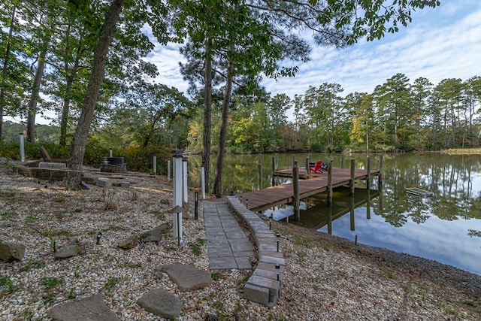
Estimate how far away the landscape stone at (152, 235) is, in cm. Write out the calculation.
Opposite edges: (141, 236), (162, 235)
True span ~ 26.0 cm
Span in pixels = sqrt((162 - 141)**2 + (236 - 235)**2) = 21 px
Focal length ~ 210 px
Depth = focal length * true span / span in pixels = 210 * 26.0 / 21 = 260.0 cm
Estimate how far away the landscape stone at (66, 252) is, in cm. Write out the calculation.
Opposite edges: (54, 255), (79, 249)
True span ~ 24.3 cm
Span in pixels = sqrt((79 - 54)**2 + (255 - 249)**2) = 26 px
Depth = focal length * true span / span in pixels = 210 * 24.3 / 26 = 196.3 cm
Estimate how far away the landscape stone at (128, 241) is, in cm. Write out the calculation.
Opposite edges: (118, 247), (138, 237)
True span ~ 24.6 cm
Span in pixels = sqrt((138 - 118)**2 + (247 - 237)**2) = 22 px
Depth = focal length * true span / span in pixels = 210 * 24.6 / 22 = 234.8 cm
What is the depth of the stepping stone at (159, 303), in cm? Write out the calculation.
Opposite edges: (143, 294), (180, 312)
True span ~ 31.0 cm
Span in pixels = sqrt((180 - 143)**2 + (312 - 294)**2) = 41 px
Depth = focal length * true span / span in pixels = 210 * 31.0 / 41 = 158.8 cm
